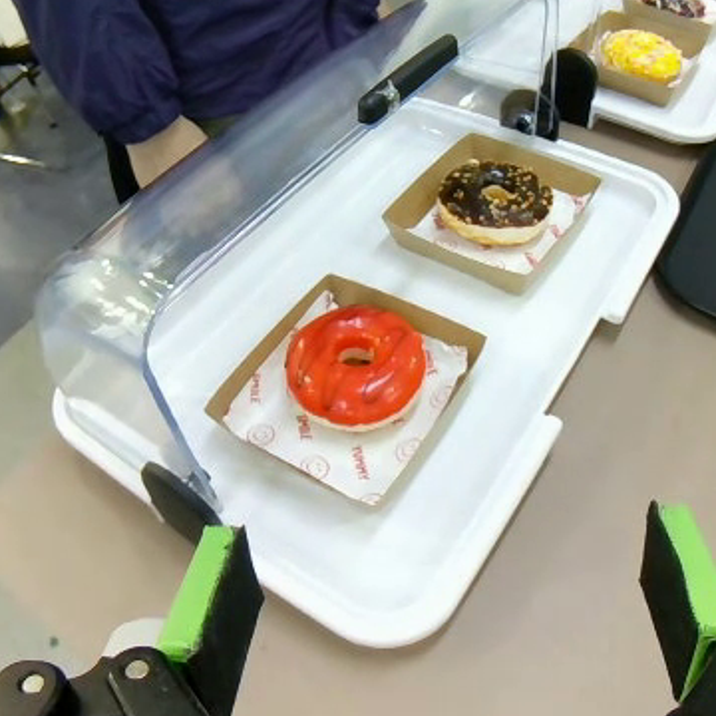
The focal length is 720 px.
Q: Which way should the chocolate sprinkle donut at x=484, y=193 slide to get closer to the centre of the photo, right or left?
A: left
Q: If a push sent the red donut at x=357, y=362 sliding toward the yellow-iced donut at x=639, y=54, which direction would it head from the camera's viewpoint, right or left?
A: right
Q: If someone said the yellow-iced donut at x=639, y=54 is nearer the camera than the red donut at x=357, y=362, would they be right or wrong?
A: wrong
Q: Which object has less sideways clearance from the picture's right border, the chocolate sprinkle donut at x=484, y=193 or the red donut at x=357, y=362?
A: the chocolate sprinkle donut
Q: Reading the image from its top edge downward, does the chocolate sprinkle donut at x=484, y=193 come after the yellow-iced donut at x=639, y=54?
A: yes
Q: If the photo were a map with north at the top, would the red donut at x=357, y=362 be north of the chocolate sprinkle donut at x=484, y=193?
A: no
